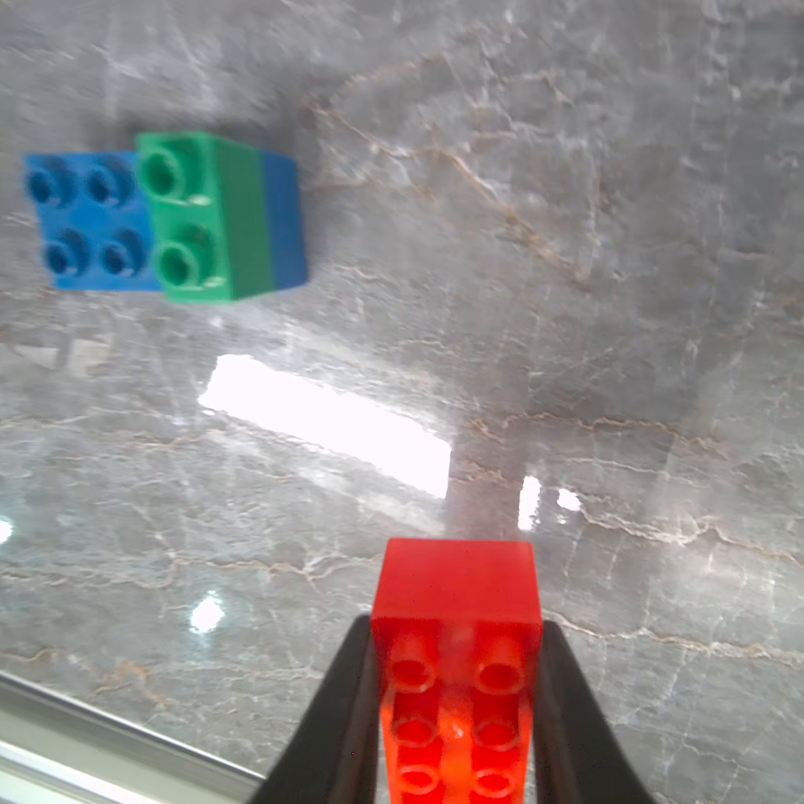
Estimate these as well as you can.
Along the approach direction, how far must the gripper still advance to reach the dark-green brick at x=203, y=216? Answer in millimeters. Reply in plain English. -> Moving straight along its axis, the tool tip reaches the level of the dark-green brick at x=203, y=216 after 34 millimeters.
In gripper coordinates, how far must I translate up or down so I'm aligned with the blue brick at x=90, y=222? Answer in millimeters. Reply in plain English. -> The TCP, moving up or down in gripper coordinates to center on the blue brick at x=90, y=222, needs to go 72 millimeters up.
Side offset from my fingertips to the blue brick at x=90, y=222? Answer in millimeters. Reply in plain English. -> Relative to the jaws, the side-to-side position of the blue brick at x=90, y=222 is 95 millimeters to the left.
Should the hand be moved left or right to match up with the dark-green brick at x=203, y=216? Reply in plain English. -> To reach the dark-green brick at x=203, y=216, the hand has to go left.
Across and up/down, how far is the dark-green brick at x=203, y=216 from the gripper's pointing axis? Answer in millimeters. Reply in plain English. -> The sideways and vertical offset from the gripper's axis to the dark-green brick at x=203, y=216 is 52 millimeters to the left and 76 millimeters up.
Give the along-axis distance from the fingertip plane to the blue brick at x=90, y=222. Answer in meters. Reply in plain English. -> The forward offset of the blue brick at x=90, y=222 from the gripper's fingertips along the gripper's axis is 0.058 meters.
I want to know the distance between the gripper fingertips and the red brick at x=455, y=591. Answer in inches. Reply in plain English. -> The straight-line distance between the gripper tips and the red brick at x=455, y=591 is 0.6 inches.
